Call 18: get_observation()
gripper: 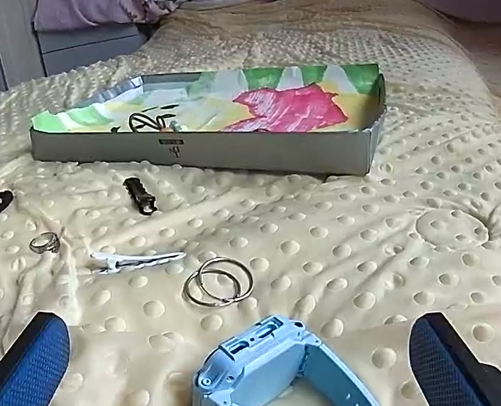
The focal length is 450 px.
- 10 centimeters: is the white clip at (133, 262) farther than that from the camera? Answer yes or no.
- yes
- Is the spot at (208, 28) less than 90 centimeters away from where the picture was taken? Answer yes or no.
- no
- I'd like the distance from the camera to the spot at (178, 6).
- about 138 centimeters
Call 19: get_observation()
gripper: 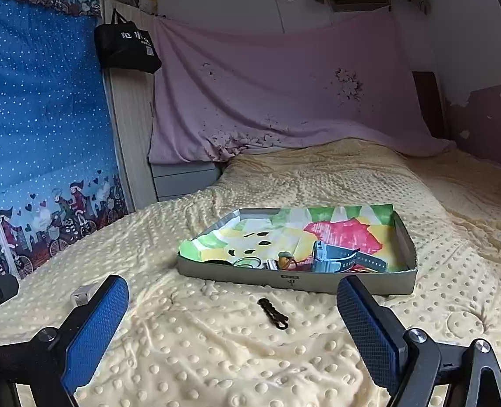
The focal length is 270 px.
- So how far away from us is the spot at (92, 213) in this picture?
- about 104 centimeters
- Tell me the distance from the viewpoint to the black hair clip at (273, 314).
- about 30 centimeters
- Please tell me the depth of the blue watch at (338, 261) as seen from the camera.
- about 34 centimeters
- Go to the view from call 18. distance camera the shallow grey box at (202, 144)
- about 37 centimeters
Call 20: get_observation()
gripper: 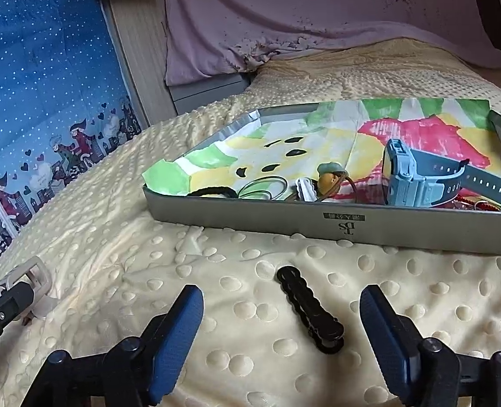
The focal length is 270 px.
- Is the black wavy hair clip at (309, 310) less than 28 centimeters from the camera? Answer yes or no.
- yes
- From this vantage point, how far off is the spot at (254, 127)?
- about 40 centimeters
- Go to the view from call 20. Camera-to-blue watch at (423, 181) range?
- about 14 centimeters
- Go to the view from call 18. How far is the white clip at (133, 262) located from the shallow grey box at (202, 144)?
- about 14 centimeters
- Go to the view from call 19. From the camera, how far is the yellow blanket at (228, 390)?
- about 19 centimeters
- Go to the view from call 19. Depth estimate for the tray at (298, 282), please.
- about 33 centimeters
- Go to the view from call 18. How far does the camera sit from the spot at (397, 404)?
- about 16 centimeters
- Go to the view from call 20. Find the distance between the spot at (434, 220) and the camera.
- about 12 centimeters
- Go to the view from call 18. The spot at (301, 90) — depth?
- about 55 centimeters
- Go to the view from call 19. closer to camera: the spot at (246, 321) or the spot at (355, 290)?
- the spot at (355, 290)
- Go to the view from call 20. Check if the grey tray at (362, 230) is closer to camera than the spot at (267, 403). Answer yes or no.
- no
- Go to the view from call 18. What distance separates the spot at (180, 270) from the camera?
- about 24 centimeters
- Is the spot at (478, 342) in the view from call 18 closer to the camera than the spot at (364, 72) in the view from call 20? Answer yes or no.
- yes
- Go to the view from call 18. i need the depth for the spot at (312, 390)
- about 17 centimeters
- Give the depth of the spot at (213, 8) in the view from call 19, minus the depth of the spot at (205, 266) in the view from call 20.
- 146 centimeters
